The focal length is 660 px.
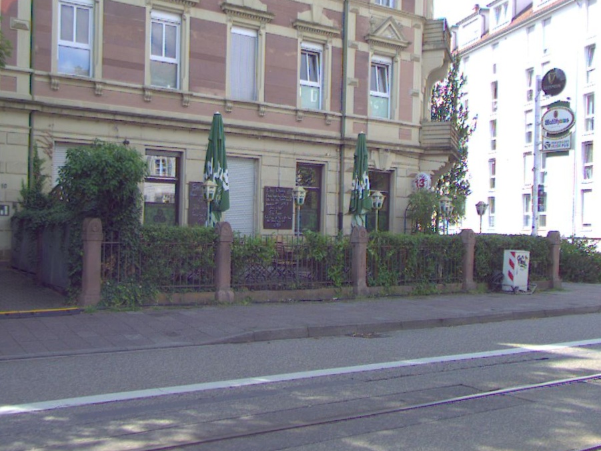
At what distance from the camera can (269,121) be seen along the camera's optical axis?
66.6 ft

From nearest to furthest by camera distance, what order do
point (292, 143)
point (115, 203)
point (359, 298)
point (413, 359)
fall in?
1. point (413, 359)
2. point (115, 203)
3. point (359, 298)
4. point (292, 143)

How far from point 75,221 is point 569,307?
33.6 feet

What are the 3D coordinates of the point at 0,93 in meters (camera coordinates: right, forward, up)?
(-7.27, 15.16, 3.08)

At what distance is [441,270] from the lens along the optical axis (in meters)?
16.9

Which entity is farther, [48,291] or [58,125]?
[58,125]

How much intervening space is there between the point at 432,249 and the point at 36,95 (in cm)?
1039

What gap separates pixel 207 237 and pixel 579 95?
115 feet

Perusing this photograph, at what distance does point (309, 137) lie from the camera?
21.1 m

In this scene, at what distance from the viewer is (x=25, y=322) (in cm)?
911

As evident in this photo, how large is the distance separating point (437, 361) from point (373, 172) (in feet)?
54.2

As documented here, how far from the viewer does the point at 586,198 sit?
4047 centimetres

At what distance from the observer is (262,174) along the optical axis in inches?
795

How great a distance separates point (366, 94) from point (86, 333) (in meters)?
16.1

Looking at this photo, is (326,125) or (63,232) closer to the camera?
(63,232)

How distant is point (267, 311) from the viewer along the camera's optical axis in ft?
36.8

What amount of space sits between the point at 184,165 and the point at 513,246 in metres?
8.91

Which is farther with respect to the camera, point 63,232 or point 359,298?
point 359,298

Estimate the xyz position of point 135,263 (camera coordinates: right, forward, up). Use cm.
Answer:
(-296, 1147, -66)

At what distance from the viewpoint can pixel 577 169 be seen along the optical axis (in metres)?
41.5

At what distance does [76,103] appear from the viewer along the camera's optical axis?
54.1 ft

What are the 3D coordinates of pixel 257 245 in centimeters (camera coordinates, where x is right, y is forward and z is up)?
(-88, 1299, -39)

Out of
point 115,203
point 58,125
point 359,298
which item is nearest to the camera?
point 115,203
